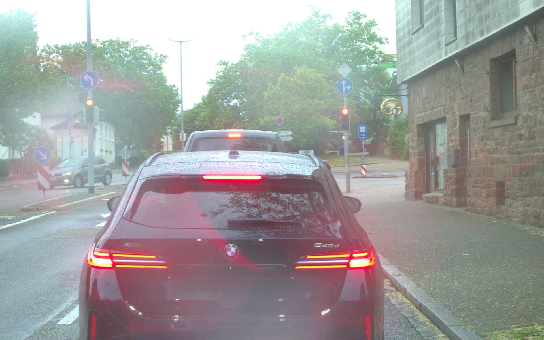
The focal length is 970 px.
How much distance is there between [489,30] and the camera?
18.7 metres

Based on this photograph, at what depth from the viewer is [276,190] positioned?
210 inches

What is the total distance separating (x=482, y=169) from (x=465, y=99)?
2287 mm

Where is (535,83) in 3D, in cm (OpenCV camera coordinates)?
(458, -143, 1676)

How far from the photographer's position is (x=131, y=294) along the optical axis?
209 inches

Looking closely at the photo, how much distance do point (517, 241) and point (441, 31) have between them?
932cm

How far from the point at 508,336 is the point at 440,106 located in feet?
55.5

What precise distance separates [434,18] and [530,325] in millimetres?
16469

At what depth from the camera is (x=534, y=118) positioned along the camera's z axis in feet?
55.2

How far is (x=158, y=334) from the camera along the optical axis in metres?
5.28

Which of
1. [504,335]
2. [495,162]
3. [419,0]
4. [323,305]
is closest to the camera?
[323,305]

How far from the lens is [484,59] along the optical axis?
20.1 metres

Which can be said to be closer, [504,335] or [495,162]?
[504,335]

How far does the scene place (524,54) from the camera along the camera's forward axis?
18.0 meters

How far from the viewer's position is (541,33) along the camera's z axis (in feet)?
52.9

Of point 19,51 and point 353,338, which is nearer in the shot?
point 353,338

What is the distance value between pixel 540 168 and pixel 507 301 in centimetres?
751

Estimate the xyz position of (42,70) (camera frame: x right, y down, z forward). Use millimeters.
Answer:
(-13656, -5699, 58302)

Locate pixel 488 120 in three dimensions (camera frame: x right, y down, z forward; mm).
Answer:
(4456, -927, 19830)

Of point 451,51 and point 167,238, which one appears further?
point 451,51

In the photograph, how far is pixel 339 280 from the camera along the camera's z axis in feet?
17.7

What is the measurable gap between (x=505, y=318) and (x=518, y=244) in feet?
19.2

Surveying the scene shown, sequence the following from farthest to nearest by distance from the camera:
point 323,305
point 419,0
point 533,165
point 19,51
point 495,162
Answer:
point 19,51 > point 419,0 > point 495,162 > point 533,165 > point 323,305
